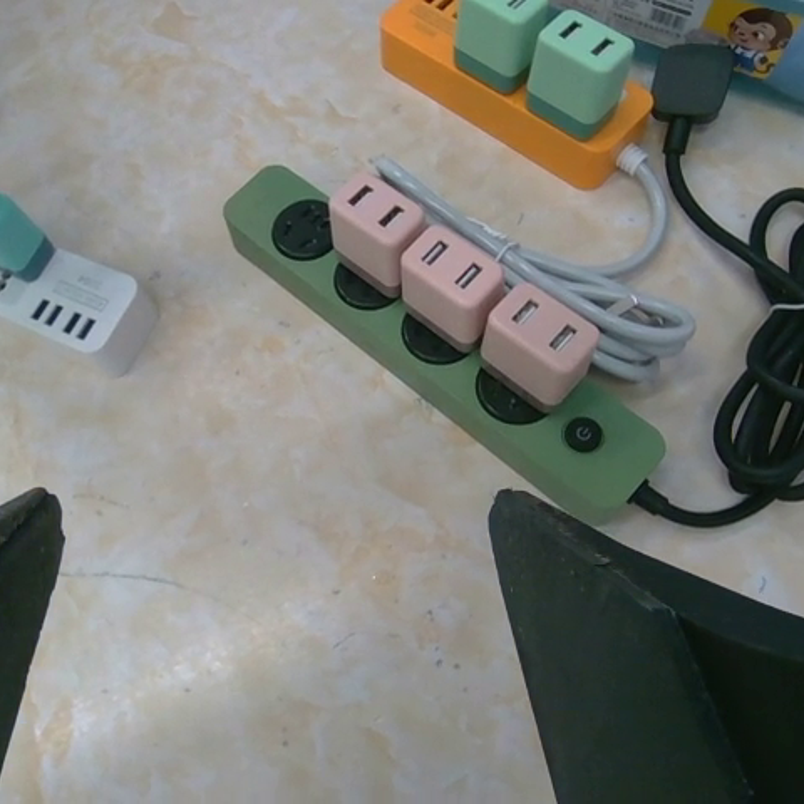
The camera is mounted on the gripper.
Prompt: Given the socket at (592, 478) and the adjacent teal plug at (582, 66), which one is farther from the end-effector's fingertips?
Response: the adjacent teal plug

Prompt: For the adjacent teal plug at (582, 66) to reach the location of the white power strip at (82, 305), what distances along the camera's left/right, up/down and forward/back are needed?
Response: 24.3cm left, 10.3cm down, 5.0cm forward

